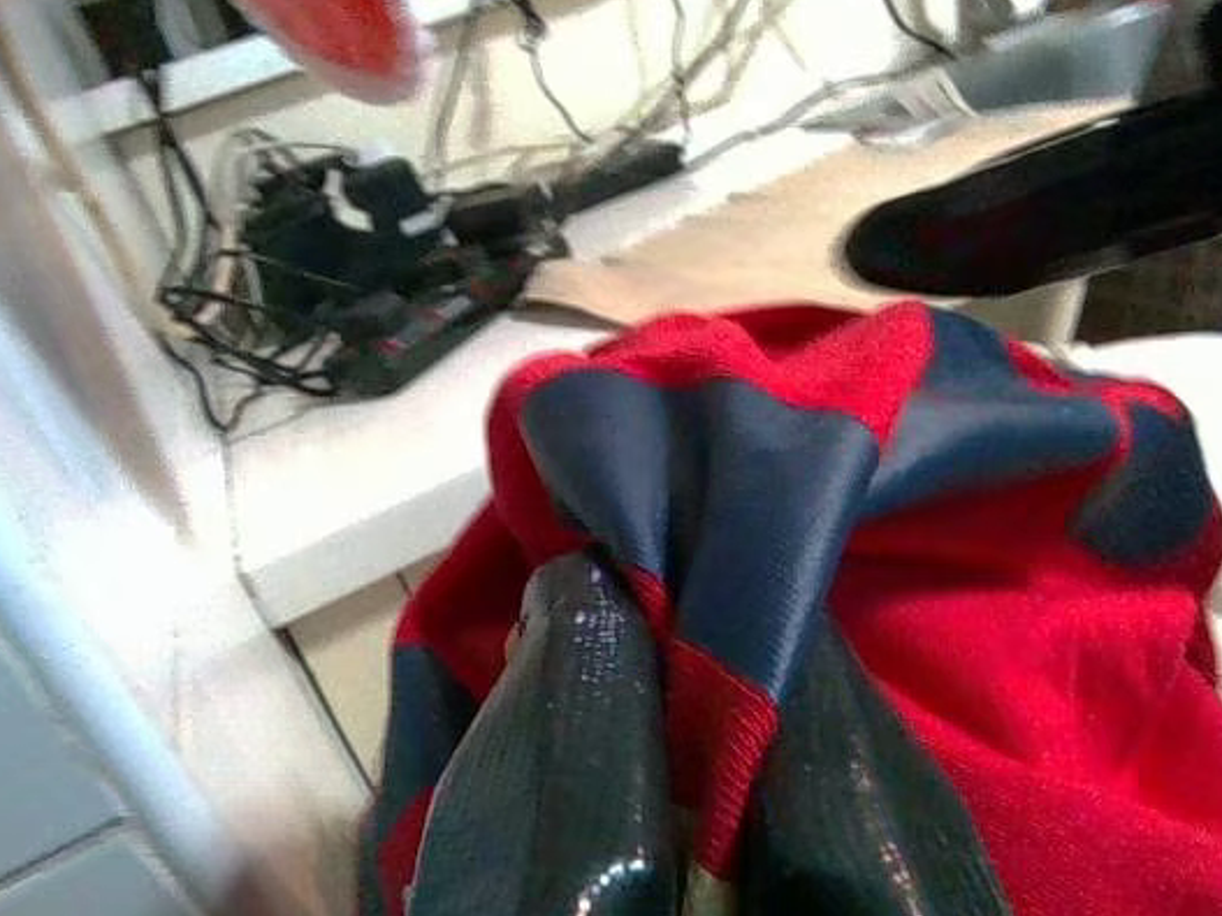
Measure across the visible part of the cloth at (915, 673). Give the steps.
Physical size ≈ 12.0 cm
Edges: (390, 673), (1218, 673)
Apparent size = 1218 − 390 = 828 px
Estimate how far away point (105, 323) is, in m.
0.433
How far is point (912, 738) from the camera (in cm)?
6.7
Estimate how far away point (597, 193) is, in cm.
93.2
